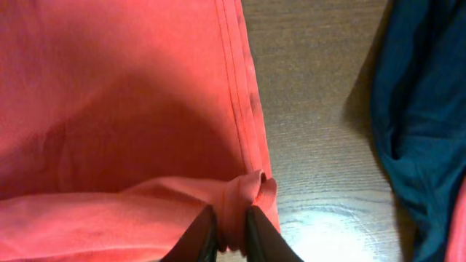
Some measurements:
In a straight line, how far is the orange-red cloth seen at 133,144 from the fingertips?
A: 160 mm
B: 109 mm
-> B
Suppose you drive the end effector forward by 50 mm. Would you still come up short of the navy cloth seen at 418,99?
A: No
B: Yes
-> B
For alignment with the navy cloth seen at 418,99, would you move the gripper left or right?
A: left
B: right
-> B
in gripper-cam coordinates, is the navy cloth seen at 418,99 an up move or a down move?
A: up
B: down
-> A
